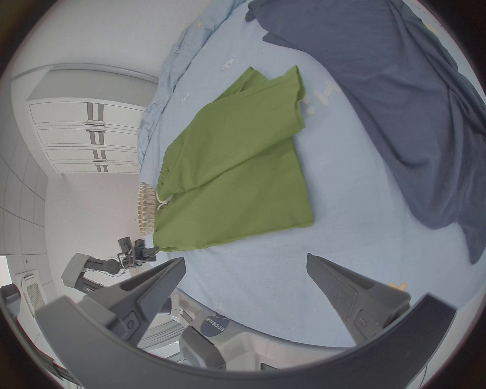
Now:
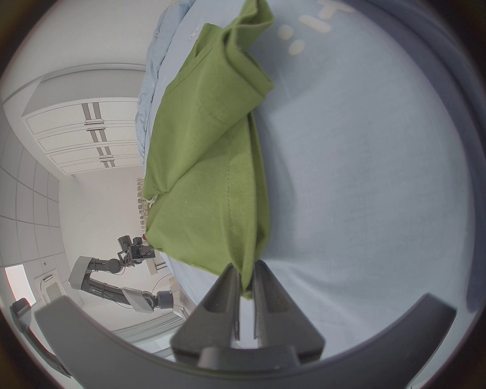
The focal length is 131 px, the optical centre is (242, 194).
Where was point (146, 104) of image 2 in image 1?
[155, 114]
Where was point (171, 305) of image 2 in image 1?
[169, 310]
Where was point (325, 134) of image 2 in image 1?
[320, 152]
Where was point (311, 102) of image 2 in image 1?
[314, 139]
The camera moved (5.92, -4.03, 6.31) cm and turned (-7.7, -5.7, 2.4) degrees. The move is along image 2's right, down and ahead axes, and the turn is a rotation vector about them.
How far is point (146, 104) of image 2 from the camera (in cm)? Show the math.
Match in image 1: (155, 114)
Lens distortion: too large to triangulate
Estimated depth ≈ 53.9 cm
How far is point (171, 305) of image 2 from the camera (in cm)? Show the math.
Match in image 1: (169, 310)
Lens distortion: too large to triangulate
Estimated depth ≈ 39.3 cm
